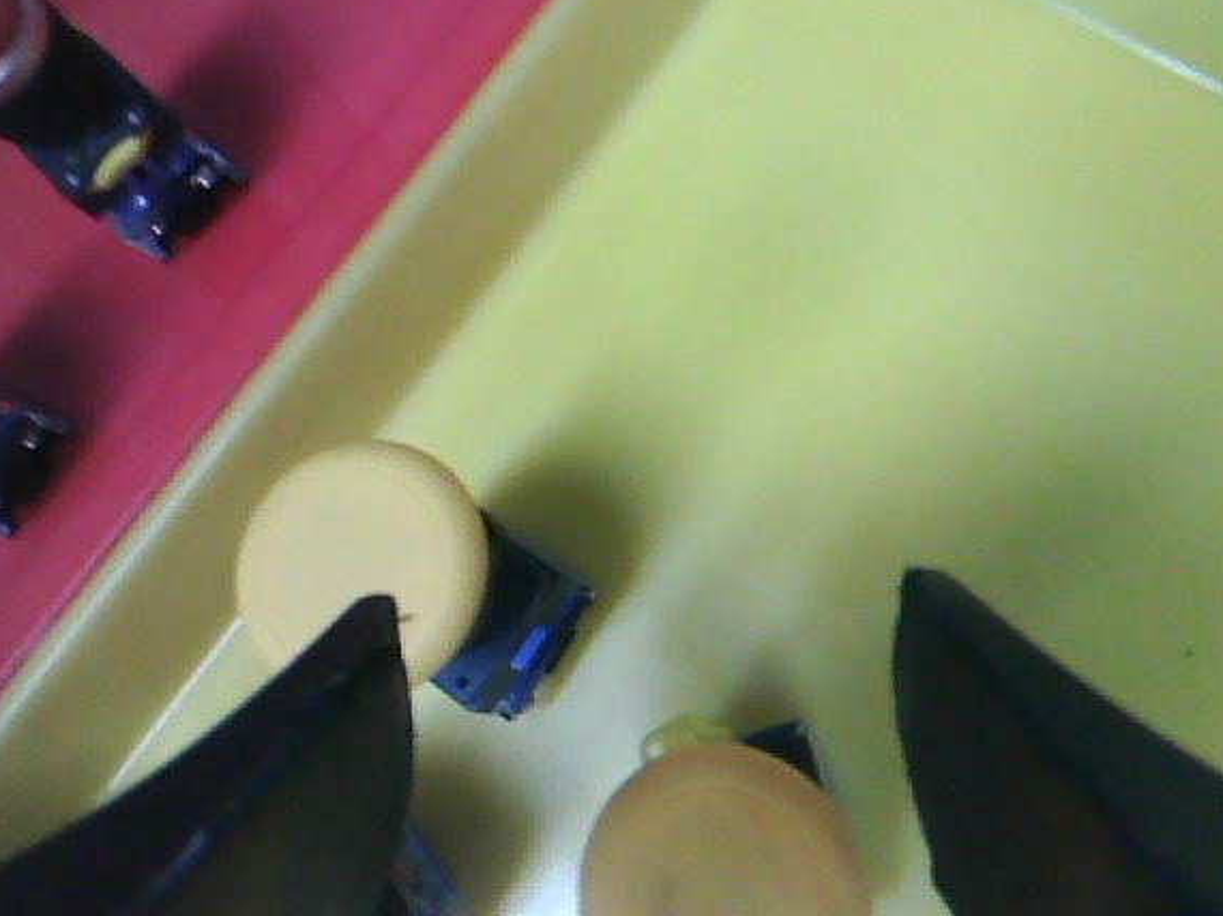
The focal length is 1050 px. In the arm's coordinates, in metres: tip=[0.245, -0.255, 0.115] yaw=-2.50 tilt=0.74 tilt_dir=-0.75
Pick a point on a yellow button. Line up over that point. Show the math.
Yellow button: at (372, 518)
Where the gripper would land: (748, 716)
Error right in the picture ≈ -0.046 m
Error up in the picture ≈ 0.025 m
Picture right, in the arm's axes = (cos(yaw), sin(yaw)) = (cos(-2.50), sin(-2.50)) = (-0.801, -0.598)
Picture up, in the arm's axes = (-sin(yaw), cos(yaw)) = (0.598, -0.801)
Move = error right * picture right + error up * picture up = -0.046 * (-0.801, -0.598) + 0.025 * (0.598, -0.801) = (0.052, 0.007) m
New position = tip + move = (0.245, -0.255) + (0.052, 0.007) = (0.297, -0.248) m
Length of the move = sqrt(0.052^2 + 0.007^2) = 0.052 m
Already lined up (within 0.02 m)? 0.052 >= 0.02, so no
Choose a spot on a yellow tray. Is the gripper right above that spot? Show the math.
Yellow tray: at (876, 230)
Where the gripper would land: (748, 716)
Error right in the picture ≈ 0.035 m
Error up in the picture ≈ 0.101 m
Picture right, in the arm's axes = (cos(yaw), sin(yaw)) = (cos(-2.50), sin(-2.50)) = (-0.801, -0.598)
Picture up, in the arm's axes = (-sin(yaw), cos(yaw)) = (0.598, -0.801)
Move = error right * picture right + error up * picture up = 0.035 * (-0.801, -0.598) + 0.101 * (0.598, -0.801) = (0.032, -0.102) m
New position = tip + move = (0.245, -0.255) + (0.032, -0.102) = (0.277, -0.357) m
Length of the move = sqrt(0.032^2 + (-0.102)^2) = 0.107 m
Lined up (within 0.02 m)? 0.107 >= 0.02, so no
